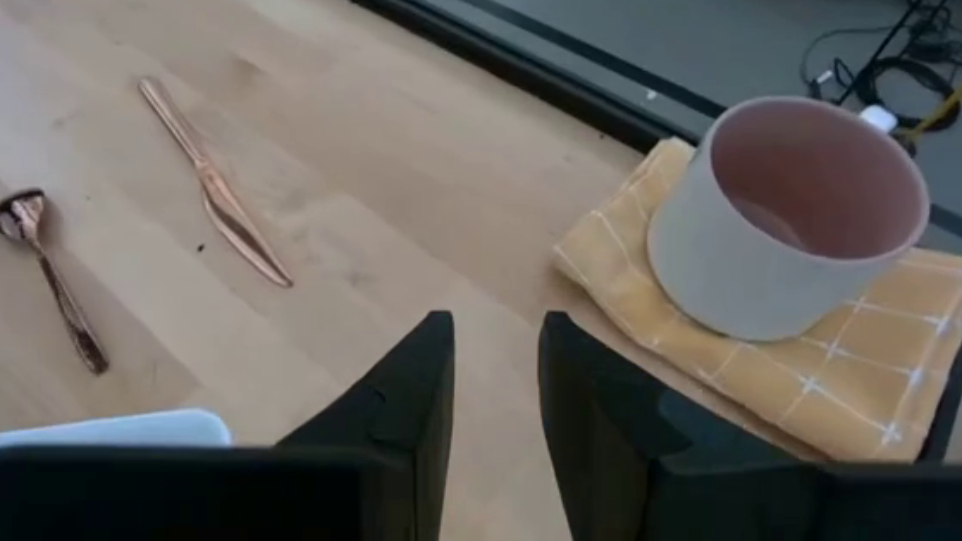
Question: To set a cup down right next to the pink cup, which side of the image should it go on, right or left?
Answer: right

Question: To back off from the pink cup, should the gripper head right or left in the camera's view?
Answer: left

